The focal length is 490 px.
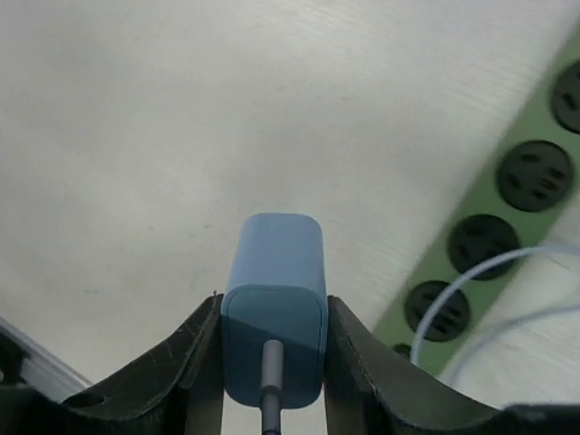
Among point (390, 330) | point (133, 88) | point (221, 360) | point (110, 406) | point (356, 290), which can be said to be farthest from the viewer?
point (133, 88)

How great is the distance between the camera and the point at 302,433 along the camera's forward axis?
358 mm

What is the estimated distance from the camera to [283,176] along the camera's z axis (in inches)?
13.21

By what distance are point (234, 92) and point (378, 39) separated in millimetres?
101

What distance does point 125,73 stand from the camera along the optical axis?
0.369 m

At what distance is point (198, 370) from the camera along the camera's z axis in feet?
0.287

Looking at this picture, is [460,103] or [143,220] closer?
[460,103]

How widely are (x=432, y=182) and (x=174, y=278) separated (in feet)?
0.670

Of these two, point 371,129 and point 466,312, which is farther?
point 371,129

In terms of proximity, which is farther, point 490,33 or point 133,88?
point 133,88

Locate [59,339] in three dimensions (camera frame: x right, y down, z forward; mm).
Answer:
(-209, 110, 435)

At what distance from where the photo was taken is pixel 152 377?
0.267 feet

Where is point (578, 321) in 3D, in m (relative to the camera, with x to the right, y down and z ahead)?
(0.166, 0.060, 0.282)

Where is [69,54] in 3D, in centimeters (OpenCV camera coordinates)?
(-17.2, -12.7, 38.6)

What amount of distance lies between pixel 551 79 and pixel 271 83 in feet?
0.540

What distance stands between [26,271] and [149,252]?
14.1 centimetres

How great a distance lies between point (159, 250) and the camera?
14.98 inches

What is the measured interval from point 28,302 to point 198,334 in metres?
0.407

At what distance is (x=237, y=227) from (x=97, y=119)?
144 mm

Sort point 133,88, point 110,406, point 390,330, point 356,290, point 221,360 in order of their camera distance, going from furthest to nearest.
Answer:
point 133,88 → point 356,290 → point 390,330 → point 221,360 → point 110,406

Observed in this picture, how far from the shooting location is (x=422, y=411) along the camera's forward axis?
40mm

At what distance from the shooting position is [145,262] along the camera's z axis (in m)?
0.387

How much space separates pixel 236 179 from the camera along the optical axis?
1.144 feet
